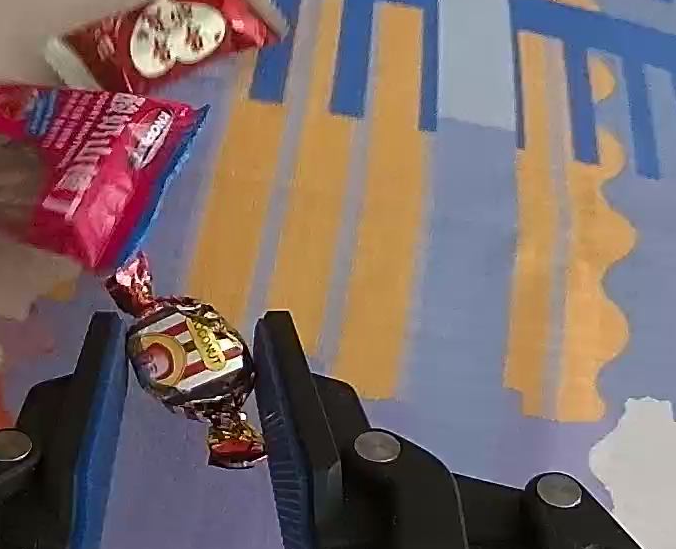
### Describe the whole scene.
A two-jaw black gripper with blue inner pads reaches in from the bottom, with a shiny twist-wrapped candy marked "coconut" between its jaws. A bright pink packet with a blue edge and a dark red packet lie at the upper left. The surface below is printed with blue, purple and orange shapes, with a white patch at the lower right.

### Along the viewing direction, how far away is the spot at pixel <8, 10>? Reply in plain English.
The spot at pixel <8, 10> has a depth from the camera of 6.5 inches.

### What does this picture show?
A black gripper has its jaws on either side of a twist-wrapped candy on a colourful patterned surface, with two red and pink packets nearby.

